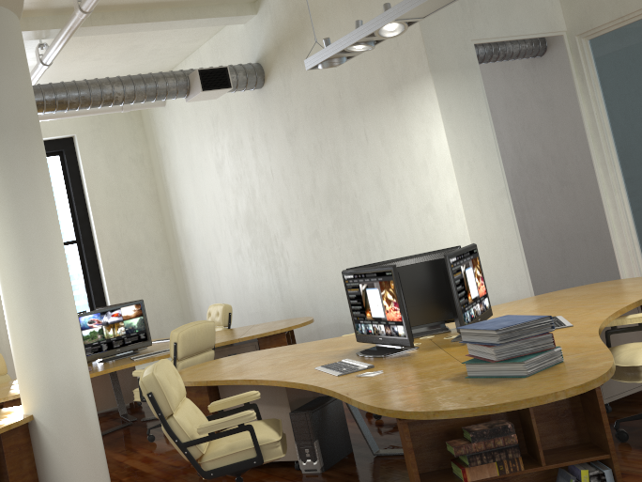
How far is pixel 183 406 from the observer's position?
495 centimetres

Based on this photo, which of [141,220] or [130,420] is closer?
[130,420]

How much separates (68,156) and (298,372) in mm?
8665

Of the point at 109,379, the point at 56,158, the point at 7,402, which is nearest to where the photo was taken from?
the point at 7,402

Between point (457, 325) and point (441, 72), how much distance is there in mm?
3093

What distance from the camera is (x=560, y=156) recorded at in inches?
494

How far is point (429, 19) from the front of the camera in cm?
755

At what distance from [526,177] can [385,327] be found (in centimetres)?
833

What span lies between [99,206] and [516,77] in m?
6.68

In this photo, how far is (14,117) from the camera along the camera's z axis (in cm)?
579

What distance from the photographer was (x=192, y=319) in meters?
13.0

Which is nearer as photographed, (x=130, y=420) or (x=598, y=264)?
(x=130, y=420)

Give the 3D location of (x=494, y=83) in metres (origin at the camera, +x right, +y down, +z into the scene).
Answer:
(2.66, -2.46, 13.31)

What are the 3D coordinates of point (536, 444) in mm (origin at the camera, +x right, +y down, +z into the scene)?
(924, 884, 3835)

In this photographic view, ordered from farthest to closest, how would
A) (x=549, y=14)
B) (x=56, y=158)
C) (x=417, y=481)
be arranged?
(x=56, y=158)
(x=549, y=14)
(x=417, y=481)

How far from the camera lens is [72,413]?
19.0 feet

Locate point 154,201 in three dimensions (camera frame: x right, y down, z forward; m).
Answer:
(-2.71, -0.64, 13.30)

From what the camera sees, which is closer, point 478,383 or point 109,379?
point 478,383

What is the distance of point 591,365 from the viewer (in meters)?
3.91

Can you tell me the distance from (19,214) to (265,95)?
471cm

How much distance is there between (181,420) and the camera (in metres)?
4.66

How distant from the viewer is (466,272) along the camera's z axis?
18.0 ft

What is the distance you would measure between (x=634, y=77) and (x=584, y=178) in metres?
4.37
